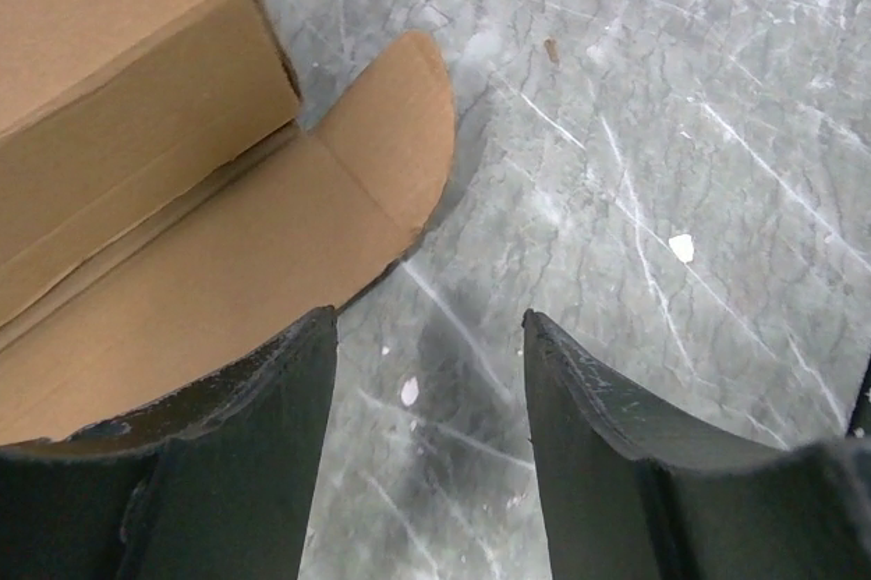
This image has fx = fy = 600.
the plain brown corrugated cardboard box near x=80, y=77 sideways correction:
Left by 8.3 cm
the plain brown corrugated cardboard box depth along approach from the jaw tips:
3.9 cm
